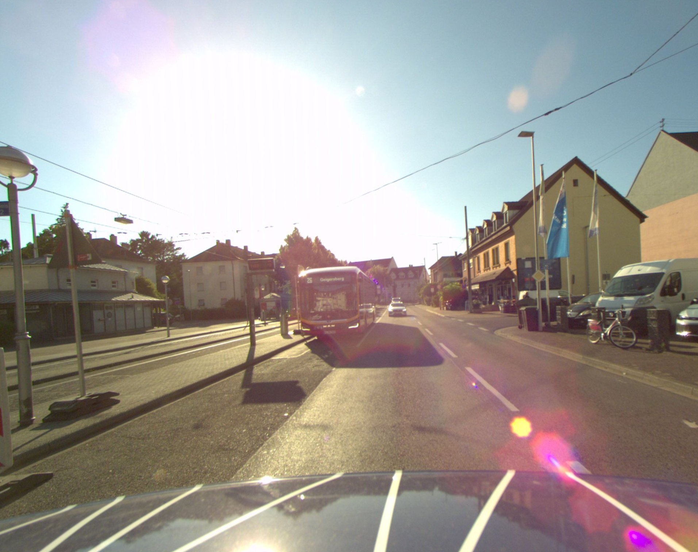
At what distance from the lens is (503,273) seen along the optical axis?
92.3ft

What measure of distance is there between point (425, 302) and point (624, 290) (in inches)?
2293

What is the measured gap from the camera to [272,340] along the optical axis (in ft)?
52.3

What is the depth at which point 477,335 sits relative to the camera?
46.3 feet

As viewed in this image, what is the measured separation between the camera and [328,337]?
54.3ft

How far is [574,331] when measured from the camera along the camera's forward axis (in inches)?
493

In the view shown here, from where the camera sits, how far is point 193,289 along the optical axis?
6371 centimetres

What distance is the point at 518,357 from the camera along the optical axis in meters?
8.57

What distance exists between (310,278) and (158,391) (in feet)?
26.5

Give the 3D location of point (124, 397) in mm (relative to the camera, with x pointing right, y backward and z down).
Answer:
(-4134, -6838, 2324)

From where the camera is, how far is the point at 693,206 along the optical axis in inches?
1071

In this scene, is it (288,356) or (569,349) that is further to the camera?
(288,356)

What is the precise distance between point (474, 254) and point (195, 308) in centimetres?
4034

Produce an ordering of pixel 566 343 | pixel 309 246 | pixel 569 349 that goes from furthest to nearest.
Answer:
1. pixel 309 246
2. pixel 566 343
3. pixel 569 349

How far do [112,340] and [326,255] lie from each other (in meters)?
48.5

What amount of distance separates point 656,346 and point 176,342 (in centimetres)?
2101

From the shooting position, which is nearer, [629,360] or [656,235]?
[629,360]

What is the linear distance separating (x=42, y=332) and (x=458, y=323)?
2768 cm

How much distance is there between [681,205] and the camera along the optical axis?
93.3 ft

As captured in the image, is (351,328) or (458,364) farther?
(351,328)

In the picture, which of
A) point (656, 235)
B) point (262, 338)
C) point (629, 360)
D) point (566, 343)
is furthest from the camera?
point (656, 235)

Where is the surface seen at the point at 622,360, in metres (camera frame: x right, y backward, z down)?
(6.60, -6.95, 1.99)

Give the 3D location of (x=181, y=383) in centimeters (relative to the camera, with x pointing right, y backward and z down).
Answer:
(-356, -774, 238)
